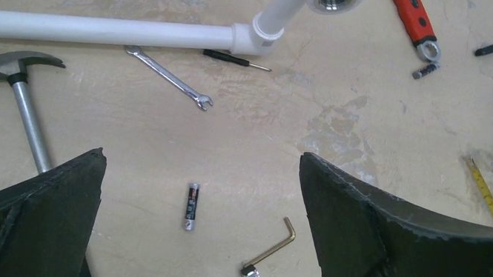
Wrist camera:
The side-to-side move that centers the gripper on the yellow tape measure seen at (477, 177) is 31.7 centimeters right.
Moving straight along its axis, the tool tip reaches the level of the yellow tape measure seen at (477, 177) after 10.5 centimeters.
